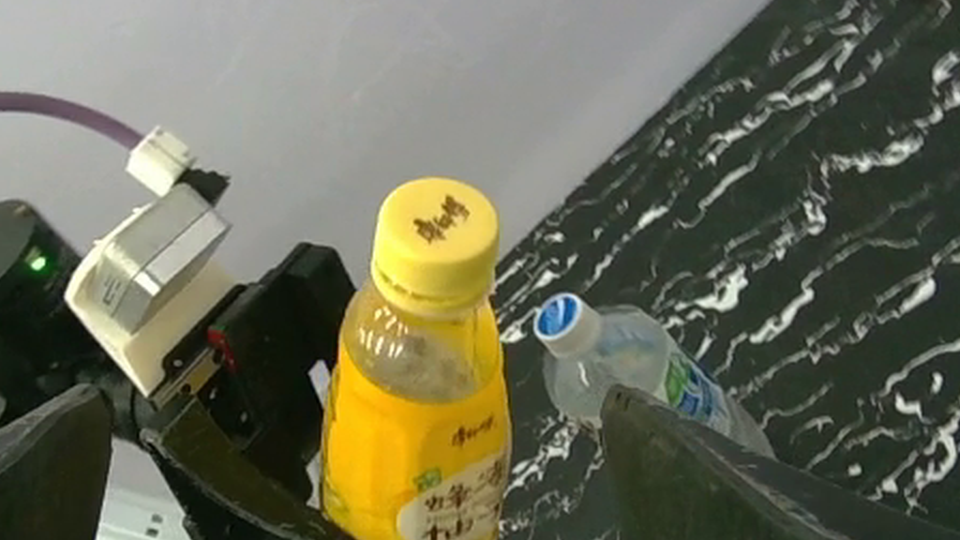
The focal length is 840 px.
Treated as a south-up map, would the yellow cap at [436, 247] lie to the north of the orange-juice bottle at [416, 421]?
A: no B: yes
A
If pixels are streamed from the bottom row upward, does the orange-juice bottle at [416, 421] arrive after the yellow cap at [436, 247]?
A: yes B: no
B
